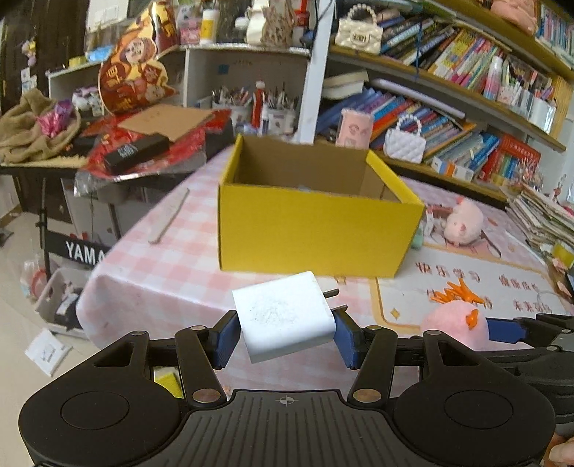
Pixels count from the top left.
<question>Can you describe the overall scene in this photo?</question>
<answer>A gripper is seen in front of a patterned table that holds an open box and some soft-looking round items. Behind it, shelves are packed with books, bags and other small things. More clutter is piled on the left side of the room.</answer>
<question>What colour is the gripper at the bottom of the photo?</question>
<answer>The gripper is black.</answer>
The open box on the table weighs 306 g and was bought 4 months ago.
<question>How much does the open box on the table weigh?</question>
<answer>The open box weighs 306 g.</answer>
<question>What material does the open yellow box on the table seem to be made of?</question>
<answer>Cardboard</answer>
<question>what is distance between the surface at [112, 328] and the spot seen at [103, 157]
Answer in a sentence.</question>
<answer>Going straight from the surface at [112, 328] to the spot seen at [103, 157] covers 15.8 inches.</answer>
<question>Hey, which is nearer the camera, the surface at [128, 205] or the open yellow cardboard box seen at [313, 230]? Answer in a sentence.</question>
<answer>Between the open yellow cardboard box seen at [313, 230] and the surface at [128, 205], the nearer to the camera turns out to be the open yellow cardboard box seen at [313, 230].</answer>
